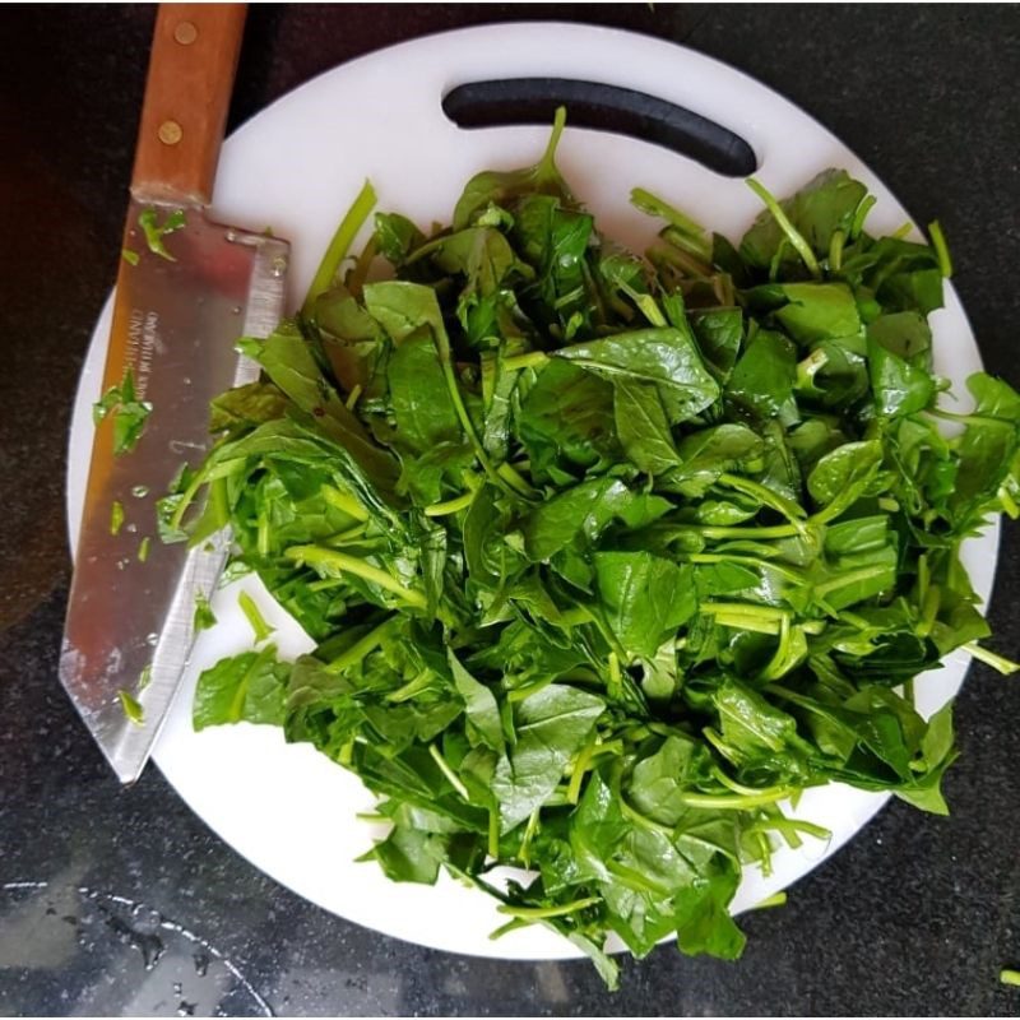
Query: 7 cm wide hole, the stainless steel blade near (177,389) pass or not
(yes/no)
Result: Yes.
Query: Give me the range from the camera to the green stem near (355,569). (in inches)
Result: The green stem near (355,569) sits about 17.0 in away.
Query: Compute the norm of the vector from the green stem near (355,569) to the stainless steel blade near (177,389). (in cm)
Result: ~8.6 cm
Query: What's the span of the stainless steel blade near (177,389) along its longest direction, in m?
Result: Maybe 0.173 m.
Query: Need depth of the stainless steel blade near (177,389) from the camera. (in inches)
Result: Its depth is about 18.5 in.
